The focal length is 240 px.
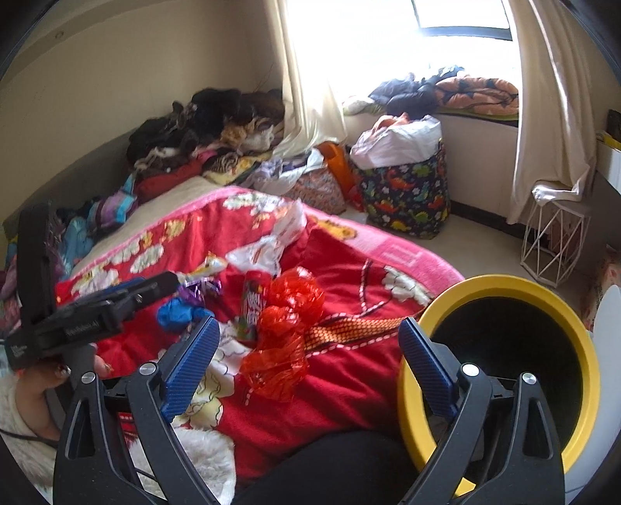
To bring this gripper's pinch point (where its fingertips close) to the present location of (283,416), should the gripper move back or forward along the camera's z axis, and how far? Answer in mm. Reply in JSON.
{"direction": "forward", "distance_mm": 57}

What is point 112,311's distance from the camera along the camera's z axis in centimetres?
9.7

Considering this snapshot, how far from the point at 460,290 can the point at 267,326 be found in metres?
0.219

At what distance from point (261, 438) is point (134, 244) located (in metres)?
0.607

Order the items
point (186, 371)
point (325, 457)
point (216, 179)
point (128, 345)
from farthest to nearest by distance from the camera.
1. point (216, 179)
2. point (128, 345)
3. point (325, 457)
4. point (186, 371)

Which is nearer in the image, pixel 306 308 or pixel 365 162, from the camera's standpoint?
pixel 306 308

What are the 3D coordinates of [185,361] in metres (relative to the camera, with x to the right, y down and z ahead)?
(-0.050, 0.043, 0.081)

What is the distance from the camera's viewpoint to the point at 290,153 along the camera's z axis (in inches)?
63.89

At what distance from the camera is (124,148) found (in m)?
1.457

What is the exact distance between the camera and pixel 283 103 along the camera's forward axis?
1701 mm

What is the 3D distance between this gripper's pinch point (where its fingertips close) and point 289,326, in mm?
106

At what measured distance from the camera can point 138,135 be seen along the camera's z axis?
4.356 feet

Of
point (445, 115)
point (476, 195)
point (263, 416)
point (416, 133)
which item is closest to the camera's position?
point (263, 416)

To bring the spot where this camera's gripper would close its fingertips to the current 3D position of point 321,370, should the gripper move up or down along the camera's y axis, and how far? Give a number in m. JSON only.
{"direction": "down", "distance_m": 0.081}

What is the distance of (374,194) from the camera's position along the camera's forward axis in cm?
122.6

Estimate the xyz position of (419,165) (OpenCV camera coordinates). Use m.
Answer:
(0.514, -0.418, 0.971)

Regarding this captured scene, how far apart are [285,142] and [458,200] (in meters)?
1.287

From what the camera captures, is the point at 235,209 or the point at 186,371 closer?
the point at 186,371

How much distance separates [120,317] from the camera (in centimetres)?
10.4

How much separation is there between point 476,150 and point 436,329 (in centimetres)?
130.2

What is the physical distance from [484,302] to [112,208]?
1492 millimetres

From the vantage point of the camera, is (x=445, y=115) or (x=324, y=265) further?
(x=445, y=115)

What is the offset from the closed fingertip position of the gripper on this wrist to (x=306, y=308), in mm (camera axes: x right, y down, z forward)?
(-4, 18, 114)

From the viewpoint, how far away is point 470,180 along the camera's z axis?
111.9 centimetres

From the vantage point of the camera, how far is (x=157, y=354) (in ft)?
0.816

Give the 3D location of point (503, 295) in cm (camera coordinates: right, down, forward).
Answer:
(24.8, 5.0, 22.6)

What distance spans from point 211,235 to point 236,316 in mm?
281
